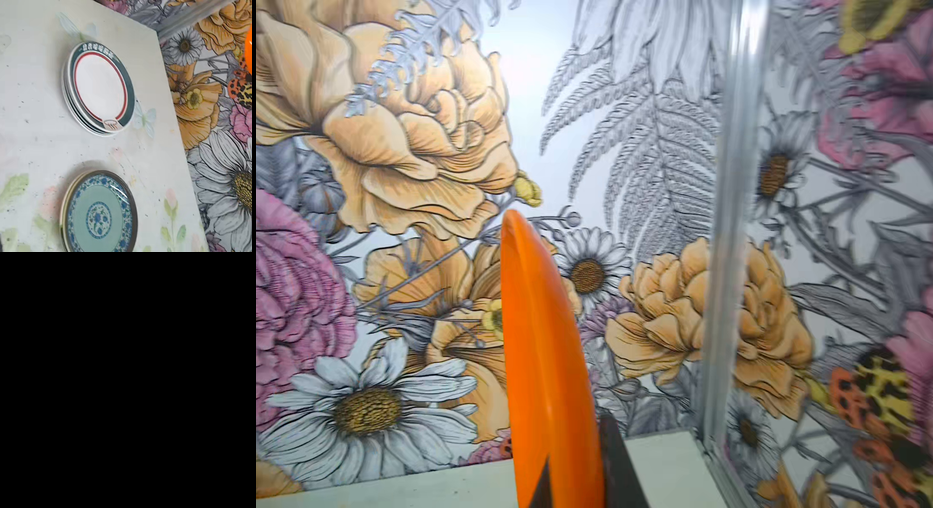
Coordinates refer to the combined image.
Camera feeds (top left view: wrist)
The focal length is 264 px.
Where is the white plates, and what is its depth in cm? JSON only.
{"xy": [98, 88], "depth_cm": 53.6}
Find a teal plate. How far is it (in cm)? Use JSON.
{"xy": [98, 222], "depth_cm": 45.0}
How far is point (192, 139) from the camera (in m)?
0.838
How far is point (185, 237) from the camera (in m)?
0.641
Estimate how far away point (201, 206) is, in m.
0.806
